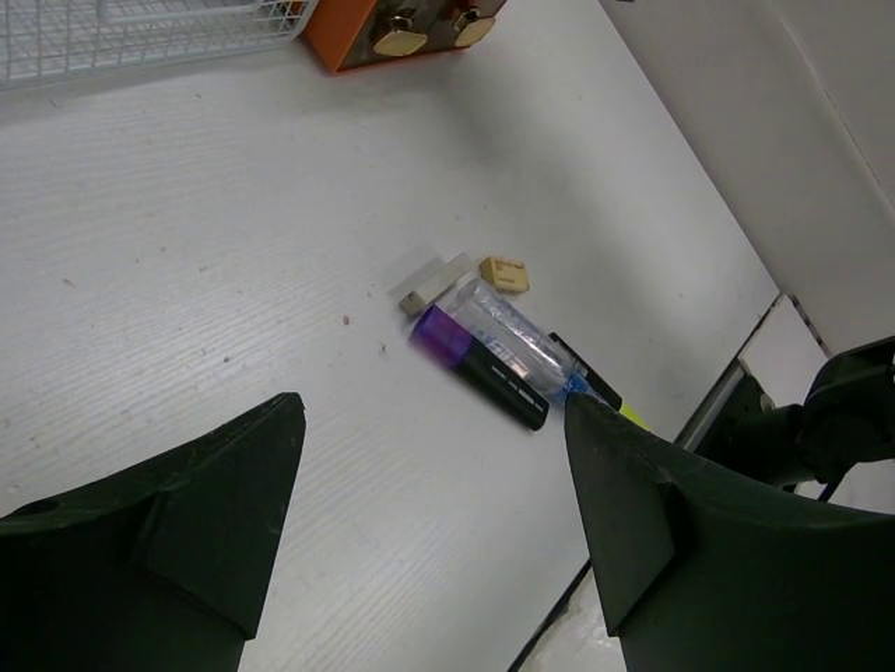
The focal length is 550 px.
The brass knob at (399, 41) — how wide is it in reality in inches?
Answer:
1.1 in
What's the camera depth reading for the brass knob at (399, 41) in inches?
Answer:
14.3 in
